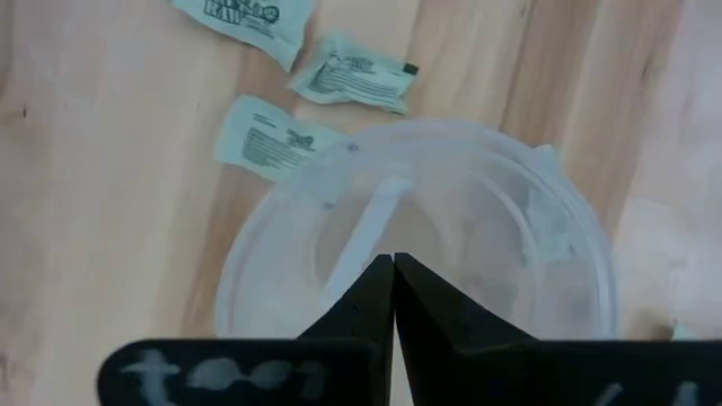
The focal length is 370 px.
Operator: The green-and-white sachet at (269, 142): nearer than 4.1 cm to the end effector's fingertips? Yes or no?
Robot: No
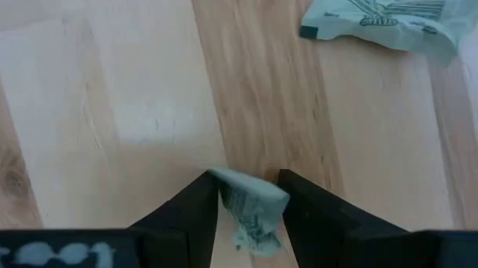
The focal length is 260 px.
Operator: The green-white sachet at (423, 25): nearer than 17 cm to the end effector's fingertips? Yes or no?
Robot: Yes
